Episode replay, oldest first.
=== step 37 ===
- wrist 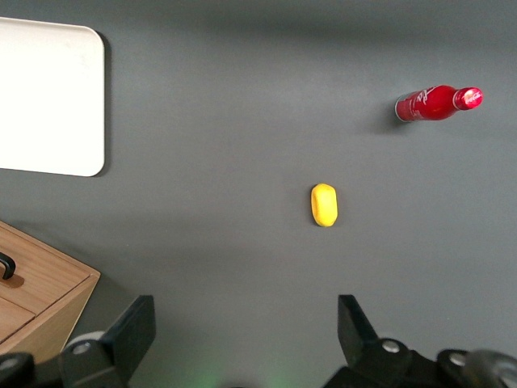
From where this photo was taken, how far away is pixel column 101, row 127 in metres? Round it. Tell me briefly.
About 0.58 meters from the camera.
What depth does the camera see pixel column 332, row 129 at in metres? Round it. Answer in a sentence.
Pixel column 332, row 129 sits about 0.58 meters away.
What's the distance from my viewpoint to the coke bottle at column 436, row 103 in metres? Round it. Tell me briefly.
0.45 meters or so.
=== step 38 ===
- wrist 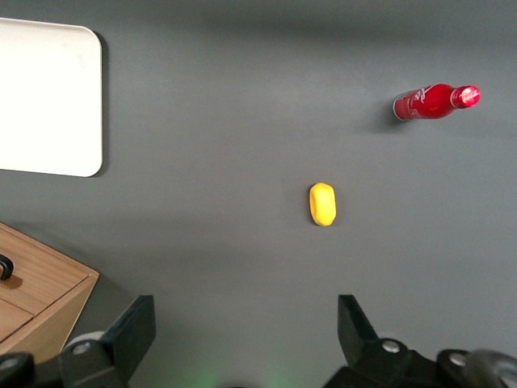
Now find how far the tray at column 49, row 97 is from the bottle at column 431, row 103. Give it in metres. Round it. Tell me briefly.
Looks like 0.65 meters.
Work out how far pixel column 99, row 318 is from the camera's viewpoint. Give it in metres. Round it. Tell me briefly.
Looks like 0.65 meters.
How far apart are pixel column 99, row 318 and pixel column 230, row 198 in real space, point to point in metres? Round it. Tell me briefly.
Approximately 0.38 meters.
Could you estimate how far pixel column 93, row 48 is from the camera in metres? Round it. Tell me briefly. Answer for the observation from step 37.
Depth: 0.55 meters.
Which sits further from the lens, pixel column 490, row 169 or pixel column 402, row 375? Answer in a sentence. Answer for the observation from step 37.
It's pixel column 490, row 169.
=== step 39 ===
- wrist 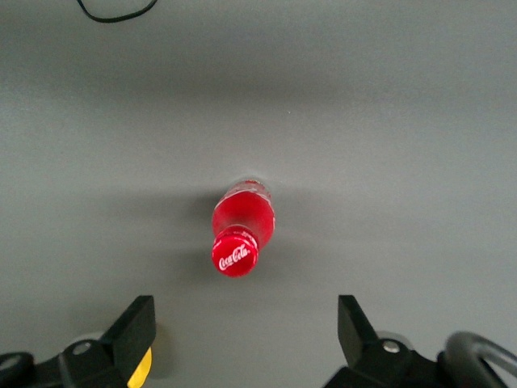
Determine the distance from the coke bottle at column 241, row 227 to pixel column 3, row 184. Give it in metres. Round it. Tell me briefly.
Around 0.33 meters.
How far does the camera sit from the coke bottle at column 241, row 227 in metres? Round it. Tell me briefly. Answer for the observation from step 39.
Estimated at 0.19 meters.
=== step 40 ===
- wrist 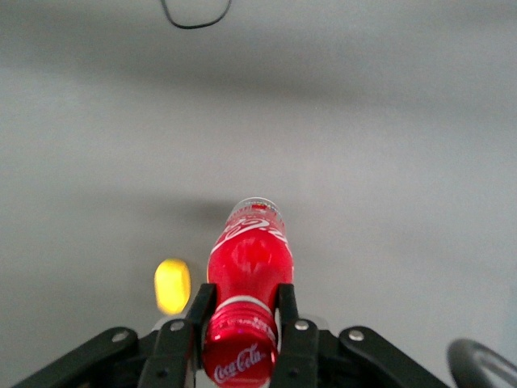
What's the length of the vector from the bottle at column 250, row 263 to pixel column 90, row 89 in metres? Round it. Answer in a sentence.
They're about 0.43 meters apart.
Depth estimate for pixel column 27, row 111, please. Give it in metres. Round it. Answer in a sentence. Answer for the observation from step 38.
It's 0.57 meters away.
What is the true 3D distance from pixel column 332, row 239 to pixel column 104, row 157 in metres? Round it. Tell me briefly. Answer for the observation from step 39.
Just about 0.28 meters.
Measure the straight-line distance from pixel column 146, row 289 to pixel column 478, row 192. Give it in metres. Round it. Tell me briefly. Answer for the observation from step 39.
0.41 meters
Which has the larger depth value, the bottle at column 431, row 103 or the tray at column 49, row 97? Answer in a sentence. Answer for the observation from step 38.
The tray is deeper.
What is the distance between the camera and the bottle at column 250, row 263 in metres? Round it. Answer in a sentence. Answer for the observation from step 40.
Its depth is about 0.15 meters.
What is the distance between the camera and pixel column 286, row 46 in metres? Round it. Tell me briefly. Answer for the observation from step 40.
0.44 meters or so.
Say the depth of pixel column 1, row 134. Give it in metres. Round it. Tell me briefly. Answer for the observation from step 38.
Approximately 0.58 meters.
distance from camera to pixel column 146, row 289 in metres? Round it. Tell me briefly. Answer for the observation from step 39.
0.37 meters.
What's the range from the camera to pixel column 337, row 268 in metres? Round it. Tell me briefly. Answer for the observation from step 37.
0.63 meters, roughly.
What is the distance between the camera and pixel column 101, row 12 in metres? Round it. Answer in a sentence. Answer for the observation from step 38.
It's 0.54 meters away.
